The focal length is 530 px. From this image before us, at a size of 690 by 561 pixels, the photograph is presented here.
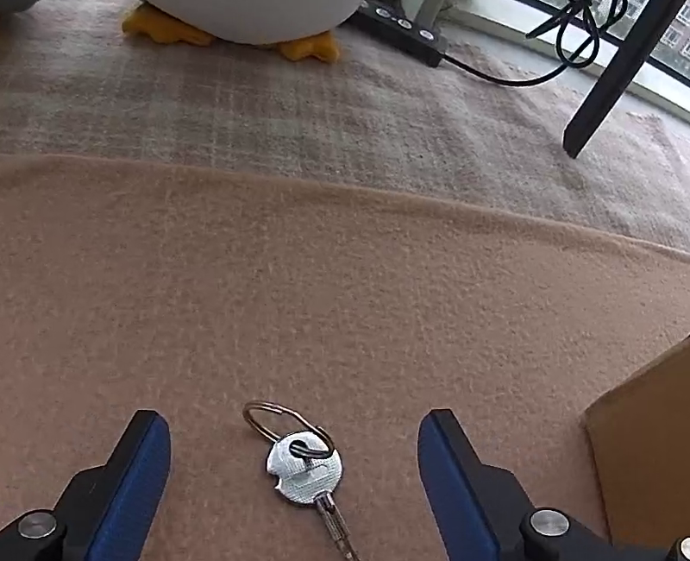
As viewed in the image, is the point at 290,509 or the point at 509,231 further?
the point at 509,231

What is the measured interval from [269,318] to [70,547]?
95 mm

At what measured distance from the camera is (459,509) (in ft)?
0.288

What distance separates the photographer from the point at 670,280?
244 millimetres

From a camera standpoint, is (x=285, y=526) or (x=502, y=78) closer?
(x=285, y=526)

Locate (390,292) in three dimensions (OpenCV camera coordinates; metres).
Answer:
(0.015, 0.004, 0.175)

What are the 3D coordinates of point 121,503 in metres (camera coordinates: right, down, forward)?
(-0.037, 0.038, 0.079)

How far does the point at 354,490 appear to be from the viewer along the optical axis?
0.134 m

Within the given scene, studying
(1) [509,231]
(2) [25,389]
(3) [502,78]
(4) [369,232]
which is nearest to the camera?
(2) [25,389]

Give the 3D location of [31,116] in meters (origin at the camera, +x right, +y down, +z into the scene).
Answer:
(-0.117, -0.063, 0.168)

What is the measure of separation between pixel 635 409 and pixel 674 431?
0.018 metres

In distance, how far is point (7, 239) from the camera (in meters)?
0.137

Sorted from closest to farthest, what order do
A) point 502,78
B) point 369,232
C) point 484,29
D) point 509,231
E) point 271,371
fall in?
point 271,371 → point 369,232 → point 509,231 → point 502,78 → point 484,29

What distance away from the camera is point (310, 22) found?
0.714ft

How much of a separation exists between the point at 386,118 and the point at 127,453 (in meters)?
0.187

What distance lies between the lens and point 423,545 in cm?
13.2

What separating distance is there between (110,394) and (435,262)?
0.119 metres

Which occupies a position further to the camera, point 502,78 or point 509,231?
point 502,78

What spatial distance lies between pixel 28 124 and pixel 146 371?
0.109m

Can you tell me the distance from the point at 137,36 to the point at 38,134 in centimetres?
7.7

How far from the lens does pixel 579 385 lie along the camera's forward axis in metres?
0.182

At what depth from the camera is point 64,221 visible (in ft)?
0.484

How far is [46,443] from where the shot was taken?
0.113 metres
